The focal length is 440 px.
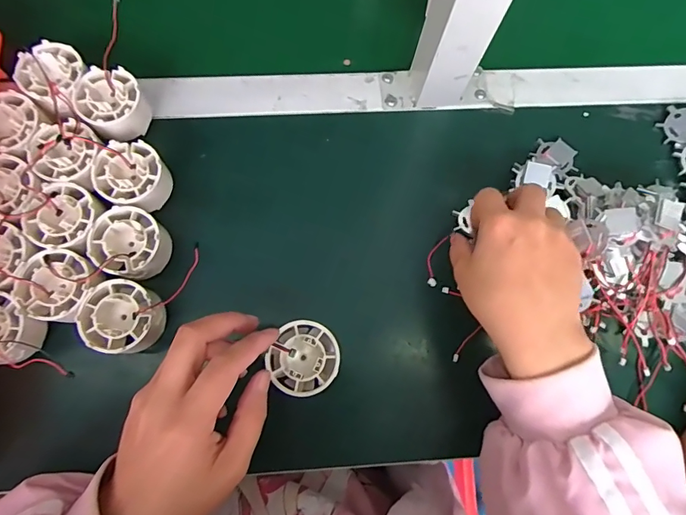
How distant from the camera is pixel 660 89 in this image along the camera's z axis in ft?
1.397

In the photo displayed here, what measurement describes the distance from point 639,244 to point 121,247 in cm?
39.8

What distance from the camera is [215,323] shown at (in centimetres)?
25.9

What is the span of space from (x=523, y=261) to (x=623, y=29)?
1723 millimetres

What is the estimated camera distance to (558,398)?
25.0 centimetres

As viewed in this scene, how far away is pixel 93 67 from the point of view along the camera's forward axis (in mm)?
362

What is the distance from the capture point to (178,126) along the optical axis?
0.399 m

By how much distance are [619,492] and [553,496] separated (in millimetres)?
32

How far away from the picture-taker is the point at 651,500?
0.233 m

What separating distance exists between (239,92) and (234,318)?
23.8cm

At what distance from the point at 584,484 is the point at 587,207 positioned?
8.35 inches

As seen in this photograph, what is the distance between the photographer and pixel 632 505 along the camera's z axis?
231 millimetres

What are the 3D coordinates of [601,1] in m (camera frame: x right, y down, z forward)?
(0.887, -0.877, 1.507)

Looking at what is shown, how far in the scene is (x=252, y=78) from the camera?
41.4 cm

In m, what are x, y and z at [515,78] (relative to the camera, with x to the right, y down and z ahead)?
(0.165, -0.170, 0.420)

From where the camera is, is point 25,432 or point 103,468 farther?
point 25,432

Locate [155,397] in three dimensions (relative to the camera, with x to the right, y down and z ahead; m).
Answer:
(-0.101, 0.076, 0.238)

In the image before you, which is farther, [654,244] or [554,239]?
[654,244]

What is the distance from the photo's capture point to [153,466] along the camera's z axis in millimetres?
230

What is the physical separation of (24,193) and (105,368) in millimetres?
157

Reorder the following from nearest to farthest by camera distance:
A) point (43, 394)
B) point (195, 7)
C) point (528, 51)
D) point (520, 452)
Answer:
1. point (520, 452)
2. point (43, 394)
3. point (195, 7)
4. point (528, 51)

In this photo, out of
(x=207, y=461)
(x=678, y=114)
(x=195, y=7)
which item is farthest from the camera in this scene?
(x=195, y=7)

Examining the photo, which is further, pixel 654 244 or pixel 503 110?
pixel 503 110
